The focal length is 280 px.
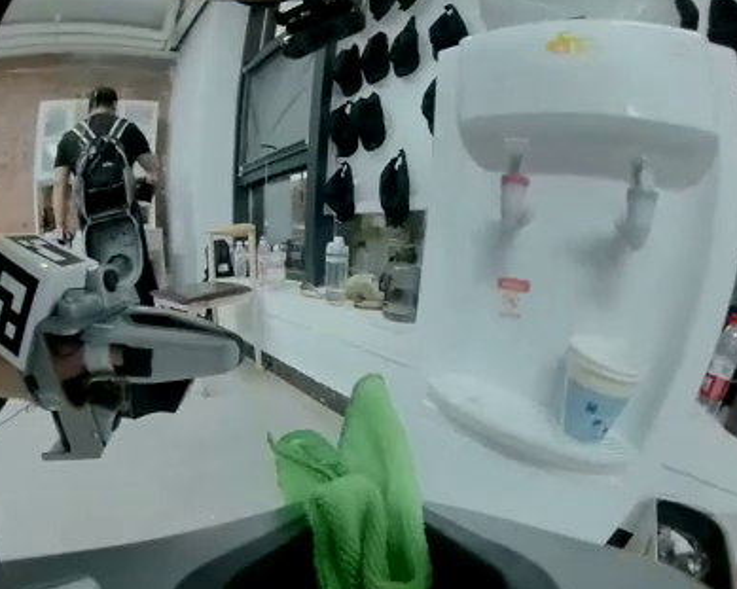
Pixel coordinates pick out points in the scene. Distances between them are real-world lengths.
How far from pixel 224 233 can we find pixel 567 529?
5.205 feet

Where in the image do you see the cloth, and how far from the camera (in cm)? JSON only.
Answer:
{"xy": [366, 519], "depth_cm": 6.9}

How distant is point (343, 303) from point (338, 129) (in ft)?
2.642

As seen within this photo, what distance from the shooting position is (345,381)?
960 millimetres

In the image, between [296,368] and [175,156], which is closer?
[296,368]

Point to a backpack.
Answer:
(105, 169)

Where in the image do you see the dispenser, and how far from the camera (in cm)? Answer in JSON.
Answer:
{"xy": [593, 150], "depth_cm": 21.5}

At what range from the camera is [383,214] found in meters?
1.234

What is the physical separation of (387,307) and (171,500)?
84.9cm

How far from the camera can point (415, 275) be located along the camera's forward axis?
85.1 centimetres

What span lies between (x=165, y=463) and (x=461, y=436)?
0.886m

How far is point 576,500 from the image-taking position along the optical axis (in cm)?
20.8

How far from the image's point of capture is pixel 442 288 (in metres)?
0.318

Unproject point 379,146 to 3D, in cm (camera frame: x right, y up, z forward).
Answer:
(4.6, 62.5, 119.5)

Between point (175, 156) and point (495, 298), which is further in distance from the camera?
point (175, 156)

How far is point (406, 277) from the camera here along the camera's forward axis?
2.816ft

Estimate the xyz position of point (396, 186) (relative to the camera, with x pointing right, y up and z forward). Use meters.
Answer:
(0.106, 0.415, 1.103)

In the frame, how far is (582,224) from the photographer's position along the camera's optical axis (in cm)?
24.0

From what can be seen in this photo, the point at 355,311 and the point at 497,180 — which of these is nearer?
the point at 497,180

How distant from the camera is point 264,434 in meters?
0.850
